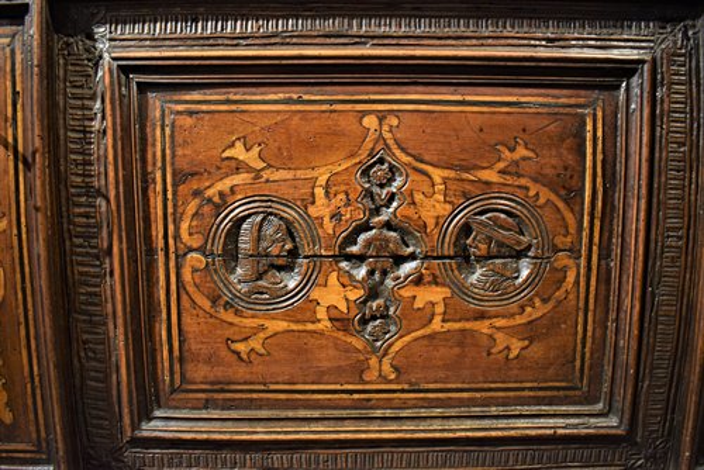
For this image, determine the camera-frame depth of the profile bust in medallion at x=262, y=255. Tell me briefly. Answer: Maybe 26.9 in.
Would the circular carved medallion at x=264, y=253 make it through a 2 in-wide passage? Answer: no
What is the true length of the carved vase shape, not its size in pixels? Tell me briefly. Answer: About 7.6 in.
